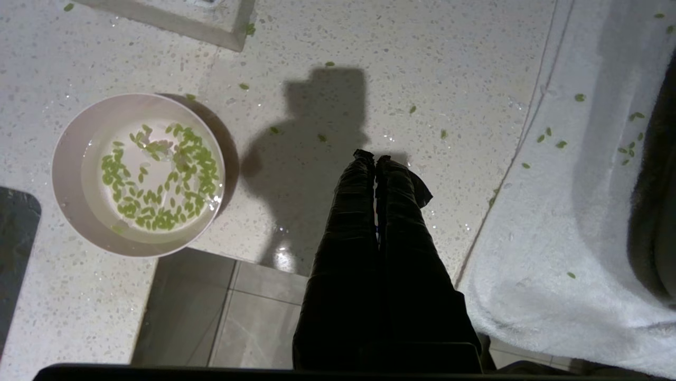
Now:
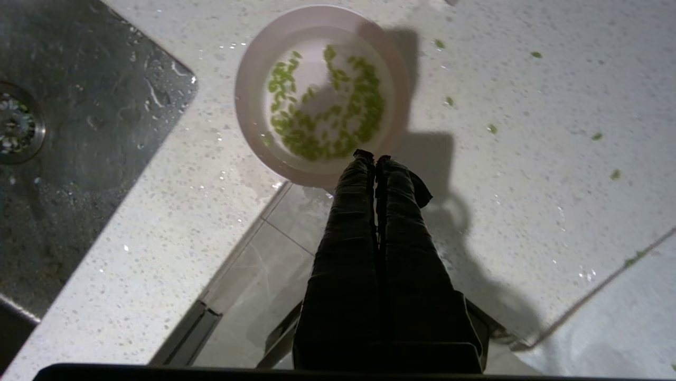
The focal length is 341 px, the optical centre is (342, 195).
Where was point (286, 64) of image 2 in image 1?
[112, 155]
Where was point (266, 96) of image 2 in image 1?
[105, 189]
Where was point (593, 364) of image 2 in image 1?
[504, 303]
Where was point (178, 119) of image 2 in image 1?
[33, 242]
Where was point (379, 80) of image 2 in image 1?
[200, 137]
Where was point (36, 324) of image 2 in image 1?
out of view
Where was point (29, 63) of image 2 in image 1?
out of view
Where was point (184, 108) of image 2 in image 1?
[34, 229]
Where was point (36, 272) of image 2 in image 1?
out of view
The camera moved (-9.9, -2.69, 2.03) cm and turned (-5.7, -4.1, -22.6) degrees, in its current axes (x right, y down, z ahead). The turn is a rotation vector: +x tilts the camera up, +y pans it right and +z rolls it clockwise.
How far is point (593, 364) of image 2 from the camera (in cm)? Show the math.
In image 1: (504, 303)
Lens distortion: small
Without the rotation = (504, 303) rotated by (5.7, 4.1, 22.6) degrees = (480, 328)
Disparity in x = 480 − 593 = -113 px
Pixels from centre = 480 − 342 = 138 px
Depth = (focal length × move right − pixels from centre × move ahead) / disparity = (341 × (-9.9) − 138 × 2.03) / (-113) = (-3375.9 − 280.14) / (-113) = -3656.04 / (-113) = 32.4 cm
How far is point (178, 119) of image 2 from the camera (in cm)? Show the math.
In image 1: (33, 242)
Lens distortion: too large to triangulate
Depth ≈ 29.0 cm
